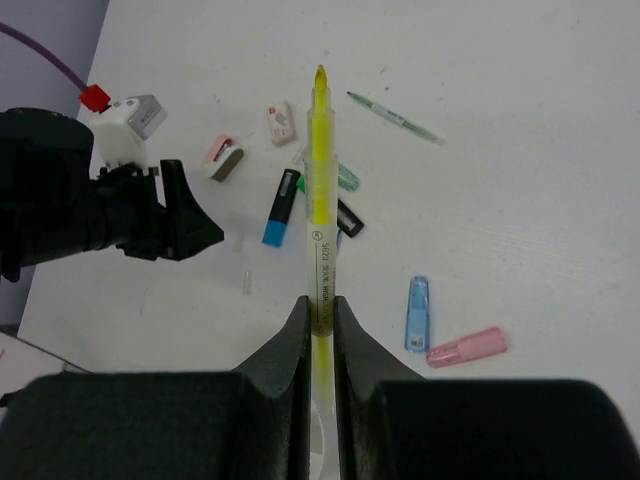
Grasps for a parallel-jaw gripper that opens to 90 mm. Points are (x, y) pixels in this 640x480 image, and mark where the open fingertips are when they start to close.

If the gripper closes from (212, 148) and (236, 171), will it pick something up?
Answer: Yes

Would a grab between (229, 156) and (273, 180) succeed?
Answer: No

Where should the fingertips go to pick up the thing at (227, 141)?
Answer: [[212, 136], [250, 166]]

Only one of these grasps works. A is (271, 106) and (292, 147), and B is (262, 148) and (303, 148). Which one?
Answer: A

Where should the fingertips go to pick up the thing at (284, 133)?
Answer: [[267, 132], [300, 118]]

